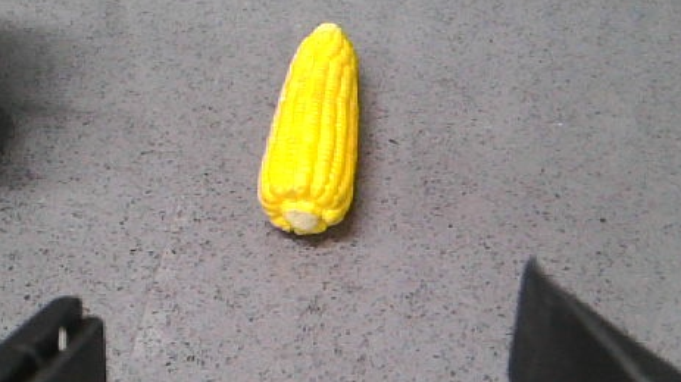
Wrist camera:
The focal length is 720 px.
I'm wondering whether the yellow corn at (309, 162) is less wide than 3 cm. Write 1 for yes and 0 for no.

0

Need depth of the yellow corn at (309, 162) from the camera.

It's about 0.375 m away.

